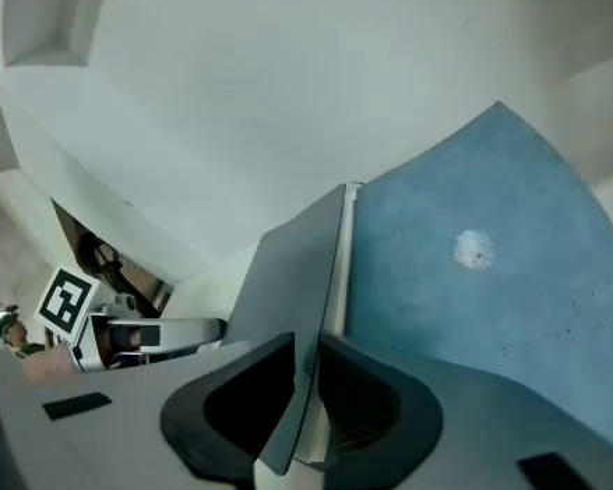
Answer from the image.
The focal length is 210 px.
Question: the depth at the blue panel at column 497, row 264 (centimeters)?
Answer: approximately 9.3 centimeters

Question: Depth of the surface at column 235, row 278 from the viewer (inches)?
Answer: approximately 12.7 inches

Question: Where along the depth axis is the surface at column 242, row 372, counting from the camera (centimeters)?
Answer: approximately 6.8 centimeters

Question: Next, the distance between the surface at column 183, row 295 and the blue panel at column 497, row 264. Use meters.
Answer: approximately 0.587 meters

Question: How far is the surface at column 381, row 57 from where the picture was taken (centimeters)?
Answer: approximately 13.1 centimeters

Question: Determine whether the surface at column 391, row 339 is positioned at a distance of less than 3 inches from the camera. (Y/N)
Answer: N

